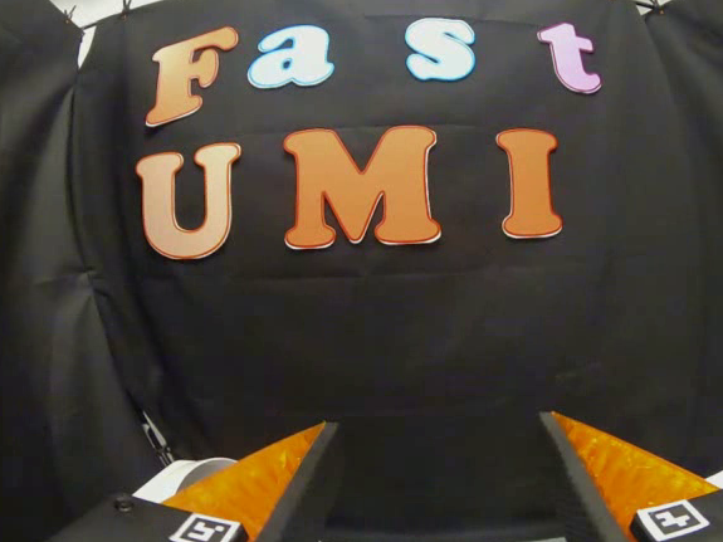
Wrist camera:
Give the 3D distance separating point [174, 356] and point [201, 288]. -> 27 centimetres.
Depth estimate for point [111, 364], please. -> 103 centimetres.
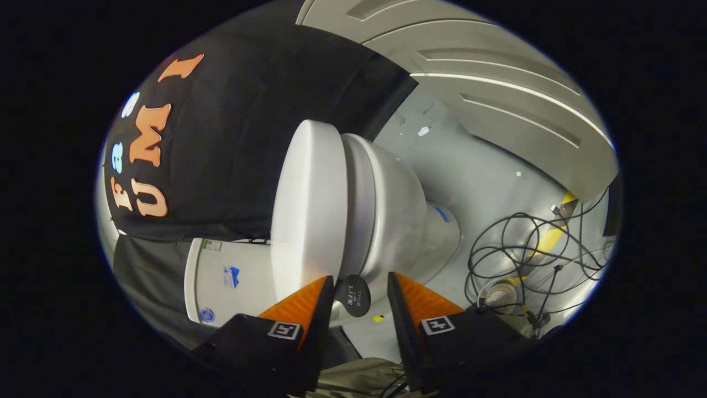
Give the 3D distance separating point [302, 113] and point [264, 160]. -> 30 centimetres.
Depth estimate for point [490, 163], please. -> 38 centimetres.
